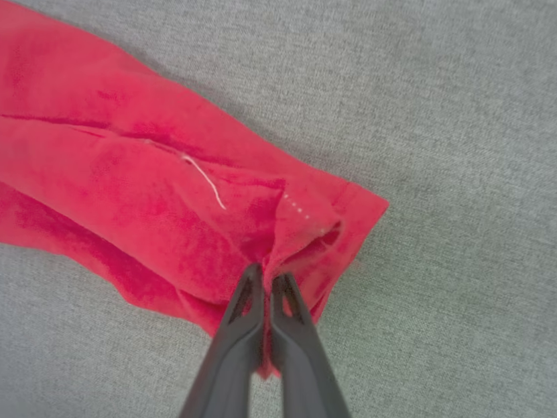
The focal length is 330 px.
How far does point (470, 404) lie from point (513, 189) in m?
0.10

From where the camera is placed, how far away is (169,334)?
0.16 m

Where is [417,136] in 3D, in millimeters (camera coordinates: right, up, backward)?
(60, 31, -147)

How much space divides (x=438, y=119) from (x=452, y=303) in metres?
0.08

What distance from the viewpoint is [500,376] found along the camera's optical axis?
0.472 ft

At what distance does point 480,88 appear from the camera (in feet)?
0.48

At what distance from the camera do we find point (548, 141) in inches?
5.67

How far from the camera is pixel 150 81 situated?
14.2cm

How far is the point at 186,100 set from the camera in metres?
0.14

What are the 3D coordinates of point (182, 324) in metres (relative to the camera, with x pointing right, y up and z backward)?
(-0.048, -0.057, -0.160)

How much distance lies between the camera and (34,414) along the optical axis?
0.600 ft

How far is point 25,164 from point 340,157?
0.14 metres

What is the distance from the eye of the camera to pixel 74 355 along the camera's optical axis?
6.82 inches

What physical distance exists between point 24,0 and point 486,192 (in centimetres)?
25.2

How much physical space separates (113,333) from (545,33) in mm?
247

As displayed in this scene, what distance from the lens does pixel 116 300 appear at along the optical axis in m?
0.17

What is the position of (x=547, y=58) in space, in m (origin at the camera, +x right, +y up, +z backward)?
(0.115, 0.065, -0.144)

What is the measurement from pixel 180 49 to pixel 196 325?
5.25 inches
